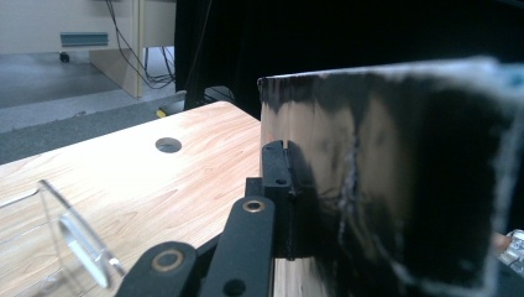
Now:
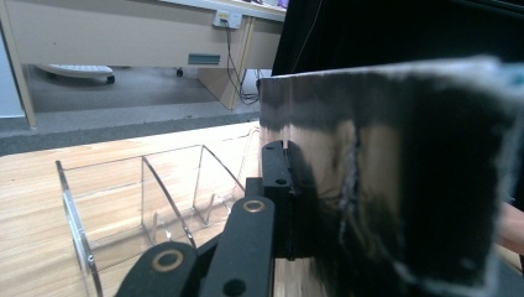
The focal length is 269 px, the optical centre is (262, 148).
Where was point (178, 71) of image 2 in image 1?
[62, 56]
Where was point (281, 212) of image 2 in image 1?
on the gripper
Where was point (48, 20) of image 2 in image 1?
out of view
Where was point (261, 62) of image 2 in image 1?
[161, 38]
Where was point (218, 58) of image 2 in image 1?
[105, 37]
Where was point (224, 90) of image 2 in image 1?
[125, 76]
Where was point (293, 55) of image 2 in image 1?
[197, 27]
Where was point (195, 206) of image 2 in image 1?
out of view
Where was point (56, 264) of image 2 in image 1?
out of view
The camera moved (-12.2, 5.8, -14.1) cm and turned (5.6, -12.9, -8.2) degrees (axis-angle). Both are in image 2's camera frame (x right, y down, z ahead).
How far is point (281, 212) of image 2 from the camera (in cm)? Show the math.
Match in image 1: it moves with the camera, so can't triangulate
Depth ≈ 8.8 cm
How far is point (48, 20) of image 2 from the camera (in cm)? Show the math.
Match in image 1: out of view, so can't triangulate
Depth ≈ 115.1 cm
